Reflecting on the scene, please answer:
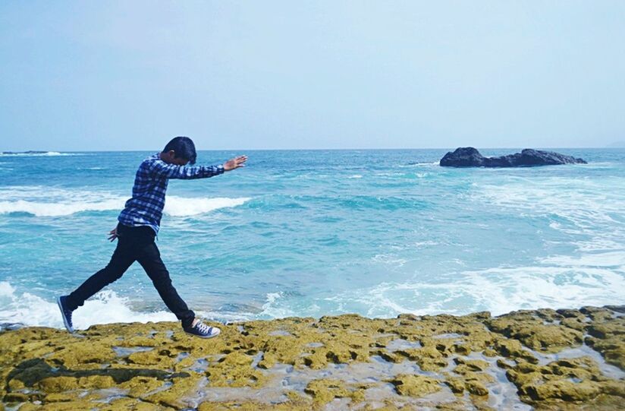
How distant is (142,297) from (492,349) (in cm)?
659

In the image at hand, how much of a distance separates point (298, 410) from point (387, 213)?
1714 centimetres

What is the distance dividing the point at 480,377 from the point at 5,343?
496 centimetres

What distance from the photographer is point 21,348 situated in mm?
4770

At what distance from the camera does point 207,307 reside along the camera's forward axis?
8359 millimetres

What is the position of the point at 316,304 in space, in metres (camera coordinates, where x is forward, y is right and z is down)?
(8.58, 0.08, 1.85)

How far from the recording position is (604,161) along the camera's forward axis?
222 ft

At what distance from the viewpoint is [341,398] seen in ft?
12.4

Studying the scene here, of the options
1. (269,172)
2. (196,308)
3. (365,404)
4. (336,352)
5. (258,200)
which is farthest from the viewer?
(269,172)

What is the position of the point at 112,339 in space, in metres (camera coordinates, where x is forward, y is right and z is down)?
(5.17, -2.26, 1.51)

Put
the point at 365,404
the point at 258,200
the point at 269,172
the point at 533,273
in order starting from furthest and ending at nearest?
1. the point at 269,172
2. the point at 258,200
3. the point at 533,273
4. the point at 365,404

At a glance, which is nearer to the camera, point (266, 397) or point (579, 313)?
point (266, 397)

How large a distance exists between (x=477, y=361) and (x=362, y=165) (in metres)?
60.5

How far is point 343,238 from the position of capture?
48.5ft

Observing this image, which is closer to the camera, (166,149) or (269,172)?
(166,149)

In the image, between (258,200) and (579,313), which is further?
(258,200)

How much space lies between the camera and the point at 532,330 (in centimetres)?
537

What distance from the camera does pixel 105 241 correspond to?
14.6 metres

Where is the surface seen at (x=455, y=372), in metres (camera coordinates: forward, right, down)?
(4.36, 1.36, 1.59)

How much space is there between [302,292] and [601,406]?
6.17 meters

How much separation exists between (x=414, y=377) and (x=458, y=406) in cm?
52

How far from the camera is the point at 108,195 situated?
27.6 meters

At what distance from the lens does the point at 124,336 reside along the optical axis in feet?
17.6
